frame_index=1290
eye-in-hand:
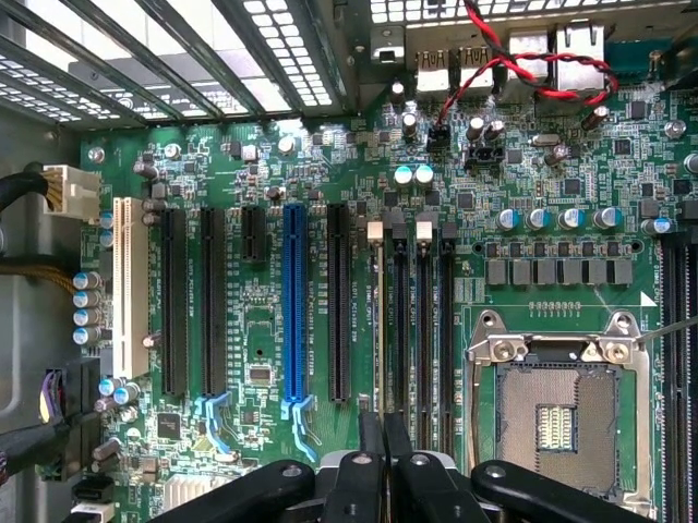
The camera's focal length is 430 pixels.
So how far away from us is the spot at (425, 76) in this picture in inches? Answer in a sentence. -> The depth of the spot at (425, 76) is 7.3 in.
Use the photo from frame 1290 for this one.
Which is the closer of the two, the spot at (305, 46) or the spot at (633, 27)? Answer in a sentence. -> Between the spot at (305, 46) and the spot at (633, 27), the one closer to the camera is the spot at (305, 46).
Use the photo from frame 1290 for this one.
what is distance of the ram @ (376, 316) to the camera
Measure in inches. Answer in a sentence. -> Relative to the camera, the ram @ (376, 316) sits at a depth of 7.9 in.
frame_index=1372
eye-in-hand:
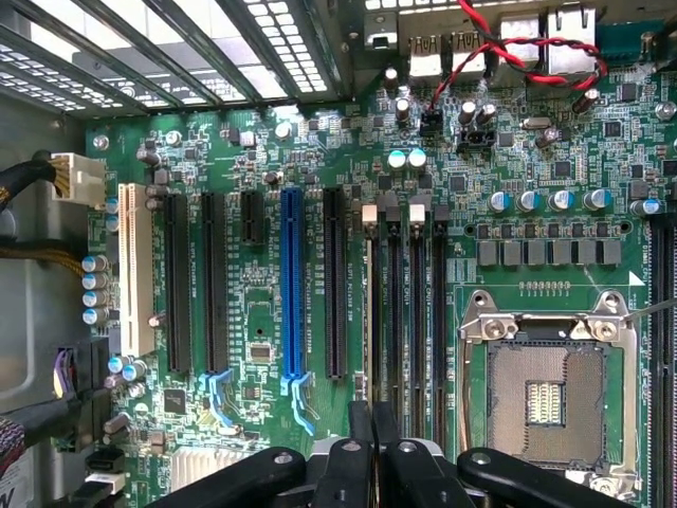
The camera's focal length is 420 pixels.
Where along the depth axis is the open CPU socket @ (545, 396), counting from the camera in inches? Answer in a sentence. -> The open CPU socket @ (545, 396) lies at roughly 7.5 in from the camera.
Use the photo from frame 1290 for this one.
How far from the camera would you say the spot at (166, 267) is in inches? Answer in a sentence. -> The camera is separated from the spot at (166, 267) by 8.2 in.
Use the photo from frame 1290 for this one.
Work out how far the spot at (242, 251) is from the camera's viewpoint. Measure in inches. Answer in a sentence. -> Measured from the camera, the spot at (242, 251) is 8.0 in away.
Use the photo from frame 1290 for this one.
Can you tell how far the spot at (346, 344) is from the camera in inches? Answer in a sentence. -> The spot at (346, 344) sits 7.9 in from the camera.
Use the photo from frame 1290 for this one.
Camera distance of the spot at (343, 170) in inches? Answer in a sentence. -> The depth of the spot at (343, 170) is 8.1 in.
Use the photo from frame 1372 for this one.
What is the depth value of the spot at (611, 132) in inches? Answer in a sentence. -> The range from the camera to the spot at (611, 132) is 7.3 in.
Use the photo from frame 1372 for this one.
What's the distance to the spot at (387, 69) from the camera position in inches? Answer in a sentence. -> The spot at (387, 69) has a depth from the camera of 7.8 in.
